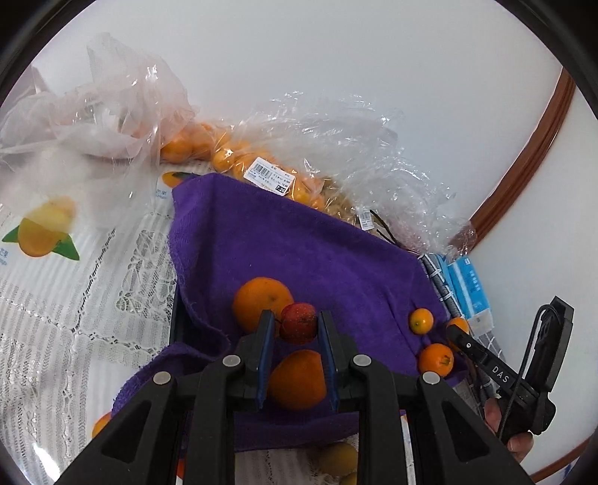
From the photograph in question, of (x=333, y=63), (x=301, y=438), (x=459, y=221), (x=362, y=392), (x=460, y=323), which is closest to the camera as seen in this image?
(x=362, y=392)

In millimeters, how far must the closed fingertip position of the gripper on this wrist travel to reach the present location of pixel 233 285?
62

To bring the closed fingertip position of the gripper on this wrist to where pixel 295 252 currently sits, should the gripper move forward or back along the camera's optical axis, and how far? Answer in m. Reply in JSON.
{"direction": "forward", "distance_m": 0.104}

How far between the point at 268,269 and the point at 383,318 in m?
0.14

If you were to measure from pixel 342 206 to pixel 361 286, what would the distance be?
0.416 ft

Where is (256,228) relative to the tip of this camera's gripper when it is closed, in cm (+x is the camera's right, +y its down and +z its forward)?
(-3.7, -6.4, 8.6)

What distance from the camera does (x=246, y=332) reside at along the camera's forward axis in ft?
0.47

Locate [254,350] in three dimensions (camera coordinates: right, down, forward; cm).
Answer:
(-1.6, 3.6, 8.5)

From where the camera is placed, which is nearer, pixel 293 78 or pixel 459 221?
pixel 293 78

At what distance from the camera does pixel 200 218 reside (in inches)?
5.99

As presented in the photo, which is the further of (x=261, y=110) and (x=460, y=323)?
(x=261, y=110)

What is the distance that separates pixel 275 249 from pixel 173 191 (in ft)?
0.38

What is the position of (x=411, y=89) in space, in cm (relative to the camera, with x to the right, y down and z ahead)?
(21.0, -30.6, 28.9)

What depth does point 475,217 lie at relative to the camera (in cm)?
54.9

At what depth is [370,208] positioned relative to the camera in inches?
13.85

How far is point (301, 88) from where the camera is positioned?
0.28 m

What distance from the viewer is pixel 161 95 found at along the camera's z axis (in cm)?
13.4

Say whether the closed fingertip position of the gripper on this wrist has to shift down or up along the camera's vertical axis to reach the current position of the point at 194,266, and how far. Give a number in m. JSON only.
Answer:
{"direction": "up", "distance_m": 0.030}

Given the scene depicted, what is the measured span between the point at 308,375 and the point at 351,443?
8.4 centimetres

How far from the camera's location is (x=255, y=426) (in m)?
0.08

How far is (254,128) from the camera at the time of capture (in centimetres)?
27.8

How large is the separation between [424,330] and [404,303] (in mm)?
45

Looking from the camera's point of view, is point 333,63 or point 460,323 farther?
point 333,63

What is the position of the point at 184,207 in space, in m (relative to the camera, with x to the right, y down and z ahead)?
(-0.086, -0.040, 0.162)

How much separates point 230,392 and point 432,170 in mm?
551

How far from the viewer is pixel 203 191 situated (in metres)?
0.17

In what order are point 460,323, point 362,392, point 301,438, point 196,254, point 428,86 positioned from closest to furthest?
point 362,392, point 301,438, point 196,254, point 460,323, point 428,86
